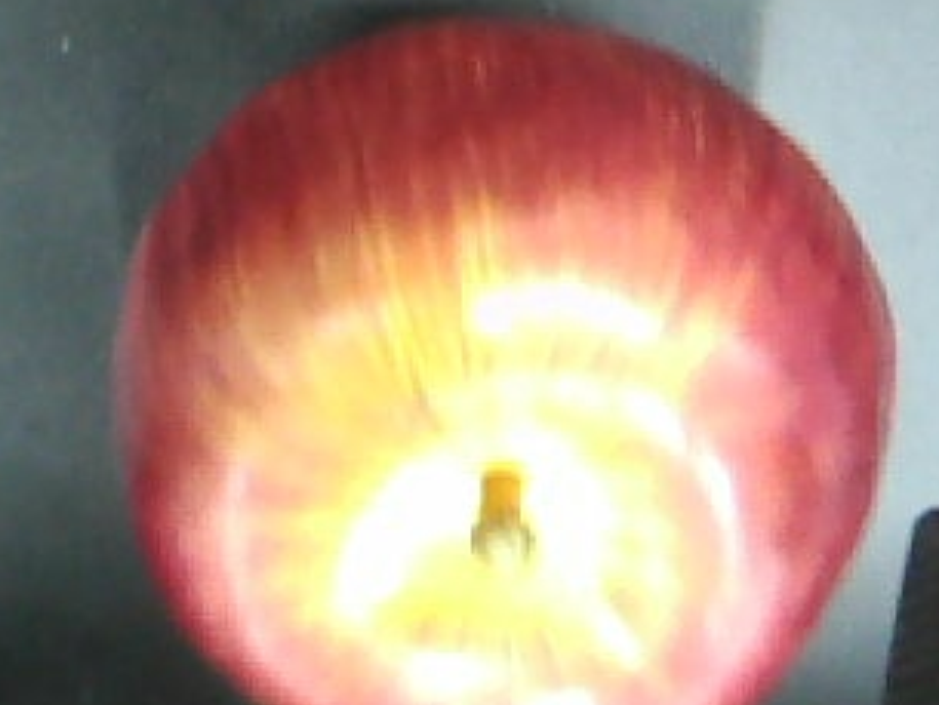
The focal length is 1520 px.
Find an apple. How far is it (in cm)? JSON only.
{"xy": [506, 367], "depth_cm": 13.1}
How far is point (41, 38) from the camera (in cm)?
19.1
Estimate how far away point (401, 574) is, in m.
0.14
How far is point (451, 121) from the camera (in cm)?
14.1
